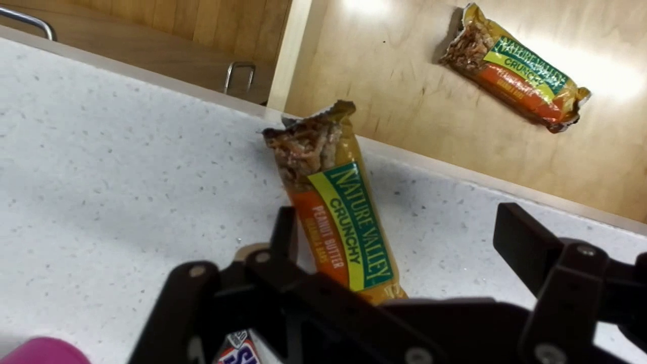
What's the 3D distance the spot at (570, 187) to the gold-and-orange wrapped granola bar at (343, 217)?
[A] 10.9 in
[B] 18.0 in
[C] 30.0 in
A

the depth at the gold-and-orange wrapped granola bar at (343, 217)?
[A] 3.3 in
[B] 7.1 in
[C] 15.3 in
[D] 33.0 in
B

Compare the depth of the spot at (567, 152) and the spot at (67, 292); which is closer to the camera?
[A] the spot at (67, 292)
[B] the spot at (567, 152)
A

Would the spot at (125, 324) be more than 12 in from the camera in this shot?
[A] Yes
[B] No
B

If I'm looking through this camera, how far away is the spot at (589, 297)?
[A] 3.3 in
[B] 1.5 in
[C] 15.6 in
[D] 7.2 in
A

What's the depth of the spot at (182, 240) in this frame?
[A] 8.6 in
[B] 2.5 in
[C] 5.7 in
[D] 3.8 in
A

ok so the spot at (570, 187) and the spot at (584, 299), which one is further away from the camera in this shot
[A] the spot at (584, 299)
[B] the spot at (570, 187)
B

